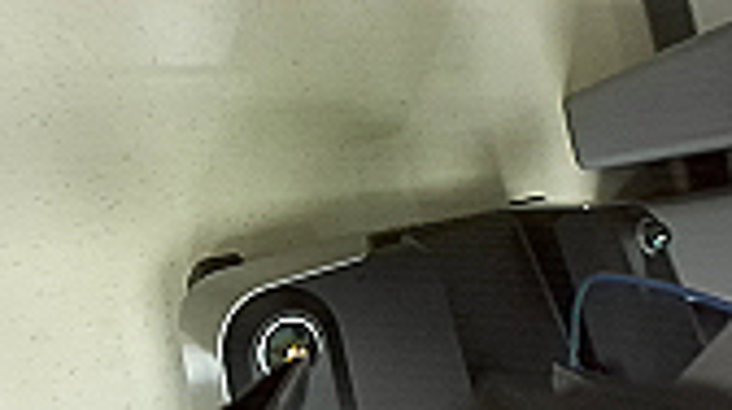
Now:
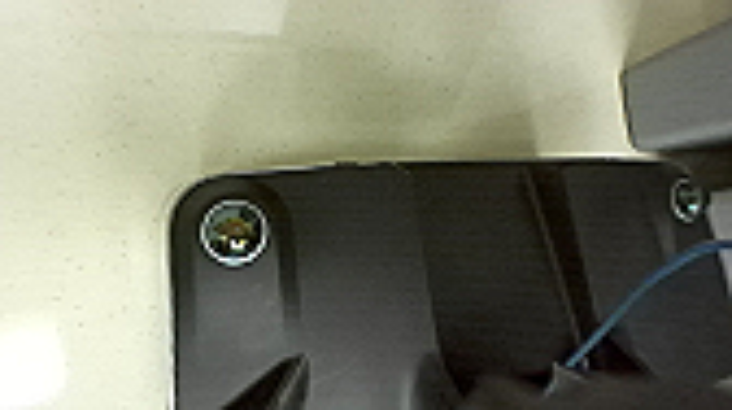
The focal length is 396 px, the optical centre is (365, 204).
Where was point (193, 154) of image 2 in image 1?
[183, 230]
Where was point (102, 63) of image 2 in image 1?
[71, 142]
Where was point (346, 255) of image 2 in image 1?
[388, 346]
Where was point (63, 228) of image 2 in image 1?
[46, 332]
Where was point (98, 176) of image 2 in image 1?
[80, 268]
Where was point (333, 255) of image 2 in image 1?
[377, 349]
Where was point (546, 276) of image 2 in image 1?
[549, 324]
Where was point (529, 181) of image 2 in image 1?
[522, 234]
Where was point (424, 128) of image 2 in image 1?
[404, 173]
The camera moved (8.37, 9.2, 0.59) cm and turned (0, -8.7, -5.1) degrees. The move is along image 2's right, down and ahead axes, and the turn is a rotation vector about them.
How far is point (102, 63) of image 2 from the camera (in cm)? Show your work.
In image 1: (71, 142)
Lens distortion: small
With the camera's turn undone = (71, 142) rotated by (0, 8.7, 5.1) degrees = (161, 127)
Shift in y = 127 - 63 = 64 px
Pixels from centre = 127 - 204 = -77 px
Depth = (focal length * move down - pixels from centre * move ahead) / shift = (396 * 9.2 - (-77) * 0.59) / 64 = (3643.2 - (-45.43)) / 64 = 3688.63 / 64 = 57.6 cm
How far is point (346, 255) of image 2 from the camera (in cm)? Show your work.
In image 1: (388, 346)
Lens distortion: small
With the camera's turn undone = (388, 346) rotated by (0, 8.7, 5.1) degrees = (436, 353)
Shift in y = 353 - 255 = 98 px
Pixels from centre = 353 - 204 = 149 px
Depth = (focal length * move down - pixels from centre * move ahead) / shift = (396 * 9.2 - 149 * 0.59) / 98 = (3643.2 - 87.91) / 98 = 3555.29 / 98 = 36.3 cm
